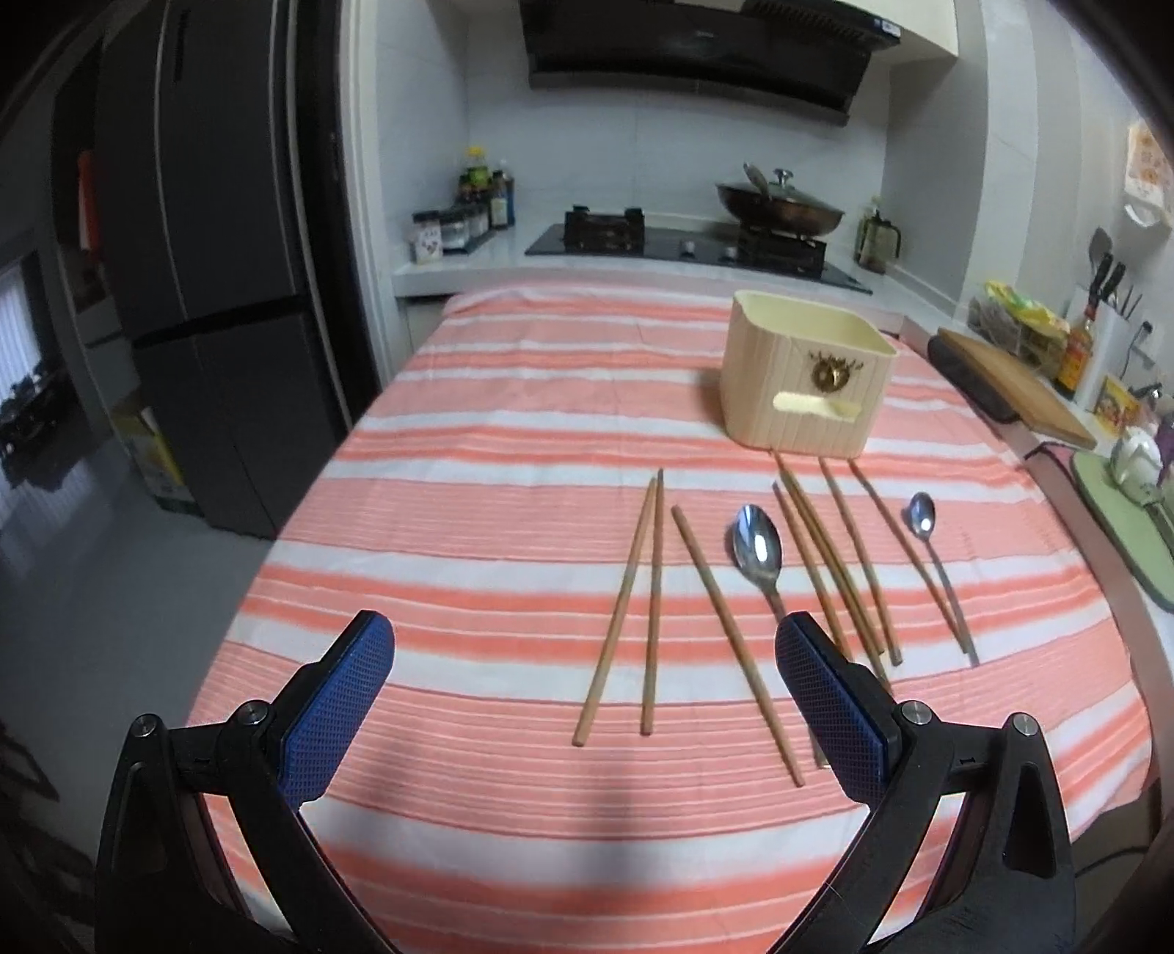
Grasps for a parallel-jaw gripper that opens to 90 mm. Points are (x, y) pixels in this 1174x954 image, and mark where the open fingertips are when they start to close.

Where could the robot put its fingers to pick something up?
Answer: [[901, 517], [938, 516]]

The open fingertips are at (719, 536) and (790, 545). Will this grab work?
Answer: Yes

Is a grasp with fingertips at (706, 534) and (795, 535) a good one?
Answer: Yes

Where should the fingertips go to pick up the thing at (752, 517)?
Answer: [[701, 534], [809, 558]]

